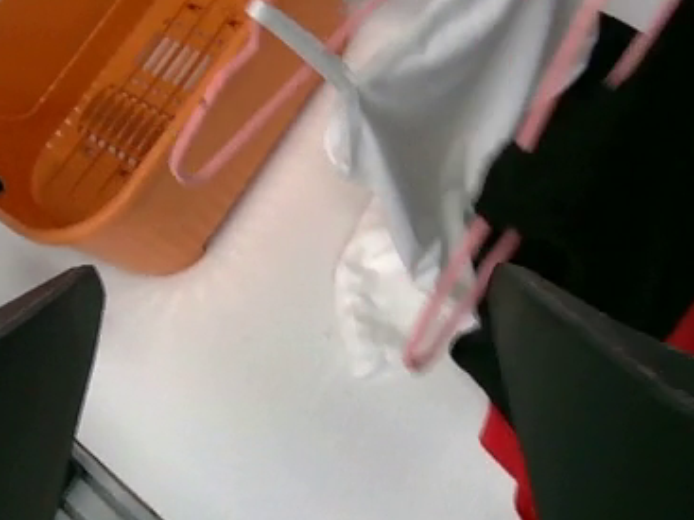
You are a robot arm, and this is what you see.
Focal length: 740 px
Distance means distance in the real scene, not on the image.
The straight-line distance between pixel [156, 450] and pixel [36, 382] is 22 inches.
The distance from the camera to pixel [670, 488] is 3 inches.
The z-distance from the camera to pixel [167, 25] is 31 inches.
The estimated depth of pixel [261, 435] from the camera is 24 inches.
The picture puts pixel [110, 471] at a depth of 25 inches.
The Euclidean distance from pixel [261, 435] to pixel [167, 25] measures 18 inches.
